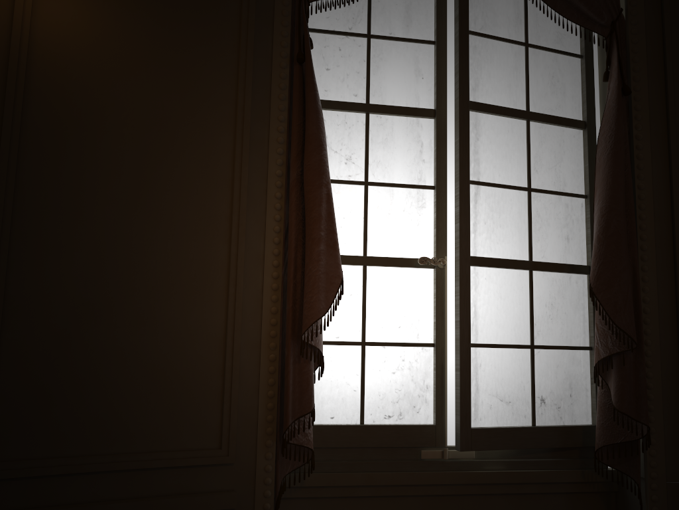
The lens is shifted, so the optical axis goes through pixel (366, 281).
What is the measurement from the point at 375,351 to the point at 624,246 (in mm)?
984

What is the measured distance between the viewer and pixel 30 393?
1611 mm

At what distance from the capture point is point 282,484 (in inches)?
76.9

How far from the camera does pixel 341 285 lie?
74.1 inches

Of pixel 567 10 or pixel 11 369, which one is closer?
pixel 11 369

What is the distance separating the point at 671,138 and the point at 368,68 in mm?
1197

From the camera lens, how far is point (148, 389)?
5.78ft

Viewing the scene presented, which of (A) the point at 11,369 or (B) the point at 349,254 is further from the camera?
(B) the point at 349,254

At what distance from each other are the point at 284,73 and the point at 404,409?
1.30 m

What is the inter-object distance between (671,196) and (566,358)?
2.38 ft

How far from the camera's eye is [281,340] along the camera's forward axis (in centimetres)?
194

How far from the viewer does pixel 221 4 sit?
6.53ft

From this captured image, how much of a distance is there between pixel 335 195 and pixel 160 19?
85cm

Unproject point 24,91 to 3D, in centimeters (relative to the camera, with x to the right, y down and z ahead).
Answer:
(-98, -54, 167)

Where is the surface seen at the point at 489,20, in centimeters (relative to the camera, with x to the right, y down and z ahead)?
(50, -107, 241)

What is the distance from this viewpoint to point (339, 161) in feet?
7.63

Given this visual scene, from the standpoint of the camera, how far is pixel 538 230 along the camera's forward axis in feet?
7.76

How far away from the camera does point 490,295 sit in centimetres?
226

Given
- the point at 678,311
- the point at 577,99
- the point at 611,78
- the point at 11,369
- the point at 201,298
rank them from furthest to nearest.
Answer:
the point at 577,99 → the point at 611,78 → the point at 678,311 → the point at 201,298 → the point at 11,369

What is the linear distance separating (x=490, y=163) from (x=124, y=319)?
1460 mm

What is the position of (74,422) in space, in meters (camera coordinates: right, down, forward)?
(-0.82, 0.39, 1.66)

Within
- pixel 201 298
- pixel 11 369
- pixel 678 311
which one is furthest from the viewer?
pixel 678 311

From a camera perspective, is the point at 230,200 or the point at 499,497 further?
the point at 499,497
